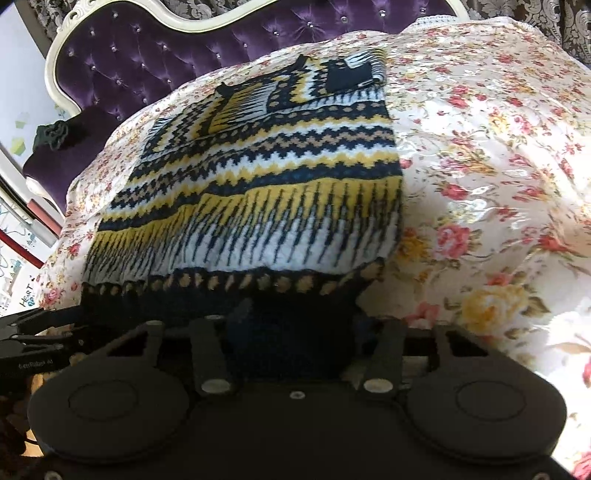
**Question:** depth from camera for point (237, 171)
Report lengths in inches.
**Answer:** Approximately 10.3 inches.

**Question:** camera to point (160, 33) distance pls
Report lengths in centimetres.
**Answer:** Approximately 57.2 centimetres.

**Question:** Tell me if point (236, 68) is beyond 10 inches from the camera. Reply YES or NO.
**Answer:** YES.

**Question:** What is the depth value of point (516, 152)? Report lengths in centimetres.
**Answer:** Approximately 19.3 centimetres.

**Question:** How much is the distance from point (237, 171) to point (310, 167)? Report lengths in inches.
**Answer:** Approximately 3.0 inches.

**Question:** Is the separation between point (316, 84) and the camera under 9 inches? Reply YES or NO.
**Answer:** NO.

